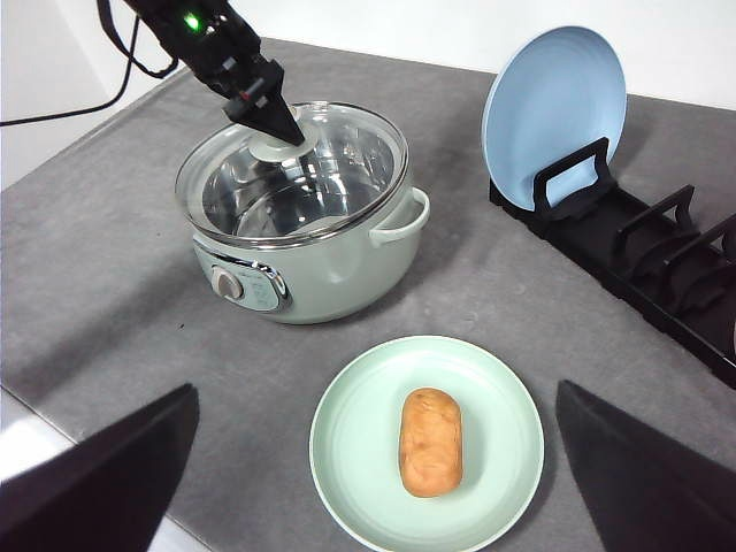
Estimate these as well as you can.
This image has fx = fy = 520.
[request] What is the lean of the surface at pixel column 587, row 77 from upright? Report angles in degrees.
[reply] 13
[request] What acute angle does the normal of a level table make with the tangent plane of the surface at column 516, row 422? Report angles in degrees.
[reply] 66
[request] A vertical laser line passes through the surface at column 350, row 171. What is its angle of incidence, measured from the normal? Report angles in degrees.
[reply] 66
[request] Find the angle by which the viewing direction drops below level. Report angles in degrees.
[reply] 48
